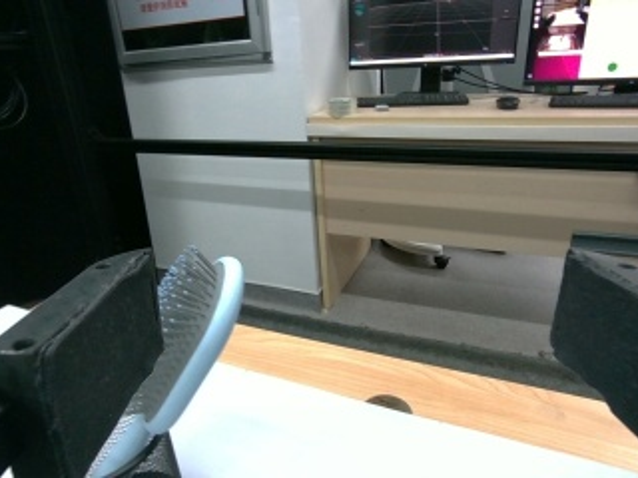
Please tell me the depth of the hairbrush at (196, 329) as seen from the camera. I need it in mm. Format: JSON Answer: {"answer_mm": 224}
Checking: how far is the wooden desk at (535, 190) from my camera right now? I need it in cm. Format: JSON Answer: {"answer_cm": 124.2}
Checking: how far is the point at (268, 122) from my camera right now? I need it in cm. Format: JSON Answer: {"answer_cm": 143.7}
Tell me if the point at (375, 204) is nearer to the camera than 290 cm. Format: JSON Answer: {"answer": true}
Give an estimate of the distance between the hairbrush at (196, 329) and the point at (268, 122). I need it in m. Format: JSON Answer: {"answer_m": 1.293}
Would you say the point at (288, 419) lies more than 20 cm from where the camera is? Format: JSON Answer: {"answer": true}
